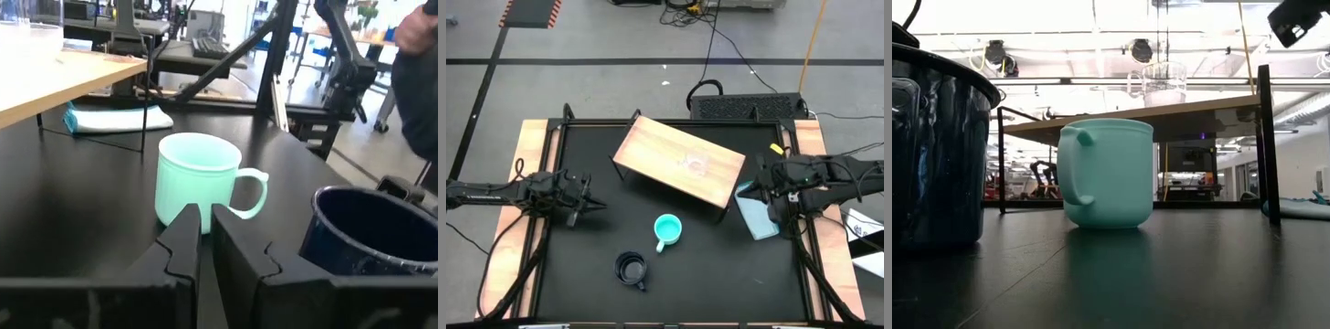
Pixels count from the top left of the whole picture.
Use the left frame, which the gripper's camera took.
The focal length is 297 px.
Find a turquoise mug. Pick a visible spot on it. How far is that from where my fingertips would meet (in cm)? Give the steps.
Where the fingertips would meet: at (205, 219), depth ≈ 11.0 cm
Turquoise mug: at (198, 178), depth ≈ 27.1 cm
Forward = object depth − fingertip depth = 27.1 − 11.0 = 16.1 cm
Right of the fingertips ≈ 0.8 cm
Down from the fingertips ≈ -0.9 cm
Straight-line distance = √(forward² + right² + down²) = √(16.1² + 0.8² + (-0.9)²) = 16.1 cm
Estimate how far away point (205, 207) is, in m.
0.288
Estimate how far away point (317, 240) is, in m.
0.223
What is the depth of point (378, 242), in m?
0.264
